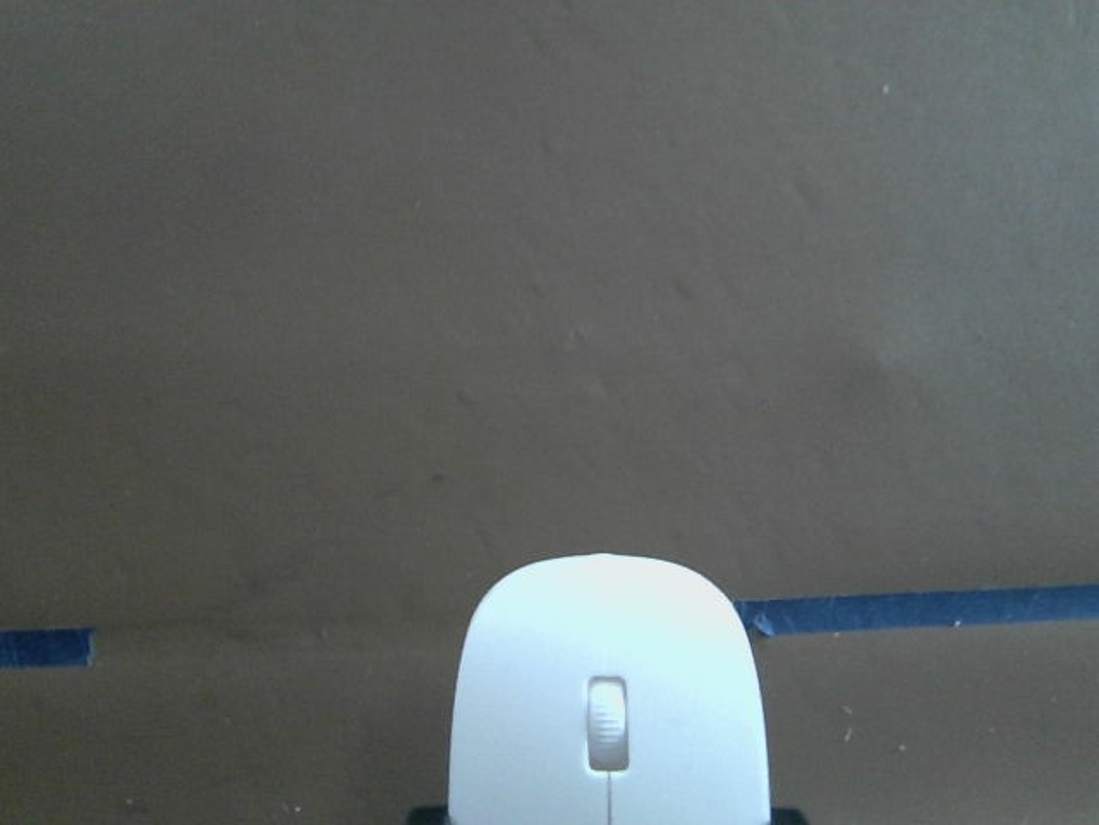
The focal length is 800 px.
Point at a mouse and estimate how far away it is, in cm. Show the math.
Location: (607, 705)
Edges: (455, 689), (759, 689)
Span in the image = 759 - 455 = 304 px
Physical span ≈ 5.3 cm
Depth = focal length · physical span / span in the image = 800 · 5.3 / 304 = 13.9 cm
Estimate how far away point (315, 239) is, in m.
0.217
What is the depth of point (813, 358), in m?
0.225
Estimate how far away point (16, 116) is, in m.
0.213
